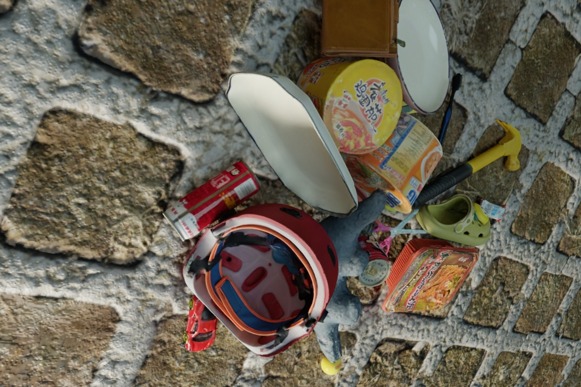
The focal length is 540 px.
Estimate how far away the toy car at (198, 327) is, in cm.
85.7
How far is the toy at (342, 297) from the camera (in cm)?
90.4
